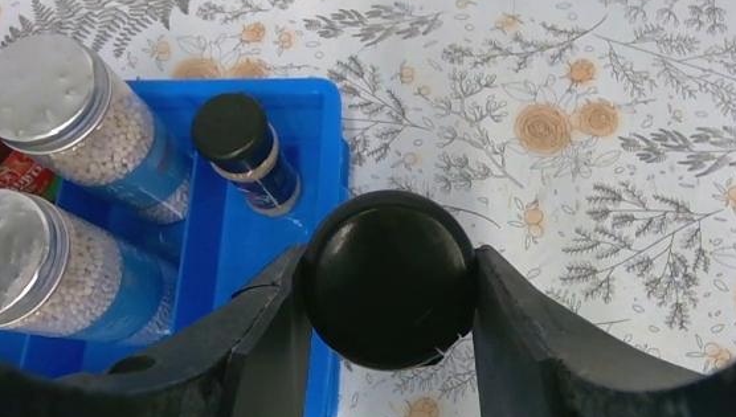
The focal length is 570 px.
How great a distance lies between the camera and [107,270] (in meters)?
0.29

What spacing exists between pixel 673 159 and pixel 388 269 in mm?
334

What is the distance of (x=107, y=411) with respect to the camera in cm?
4.7

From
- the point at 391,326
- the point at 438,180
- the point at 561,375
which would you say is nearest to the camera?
the point at 561,375

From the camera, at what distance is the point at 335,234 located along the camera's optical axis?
0.13m

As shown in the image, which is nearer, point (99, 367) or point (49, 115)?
point (49, 115)

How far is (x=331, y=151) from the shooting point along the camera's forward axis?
12.75 inches

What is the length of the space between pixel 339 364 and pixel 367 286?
252 millimetres

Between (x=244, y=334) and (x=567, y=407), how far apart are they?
4.8 centimetres

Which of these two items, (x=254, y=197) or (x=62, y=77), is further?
(x=254, y=197)

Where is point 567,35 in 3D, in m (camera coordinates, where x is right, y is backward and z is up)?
(0.152, -0.422, 0.132)

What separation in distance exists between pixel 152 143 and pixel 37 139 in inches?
2.70

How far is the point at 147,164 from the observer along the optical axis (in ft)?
1.07

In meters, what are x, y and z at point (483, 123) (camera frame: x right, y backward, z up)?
(0.084, -0.408, 0.061)

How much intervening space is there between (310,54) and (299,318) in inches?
13.78

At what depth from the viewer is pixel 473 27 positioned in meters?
0.43

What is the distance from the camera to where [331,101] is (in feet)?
1.09

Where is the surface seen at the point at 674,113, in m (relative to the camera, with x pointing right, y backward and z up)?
(0.220, -0.396, 0.068)

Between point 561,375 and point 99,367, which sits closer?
point 561,375

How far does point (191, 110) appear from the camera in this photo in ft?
1.17

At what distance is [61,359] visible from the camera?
1.193 feet

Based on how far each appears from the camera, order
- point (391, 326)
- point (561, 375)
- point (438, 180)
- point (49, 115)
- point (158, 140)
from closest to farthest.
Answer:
point (561, 375)
point (391, 326)
point (49, 115)
point (158, 140)
point (438, 180)

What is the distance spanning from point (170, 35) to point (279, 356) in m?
0.42
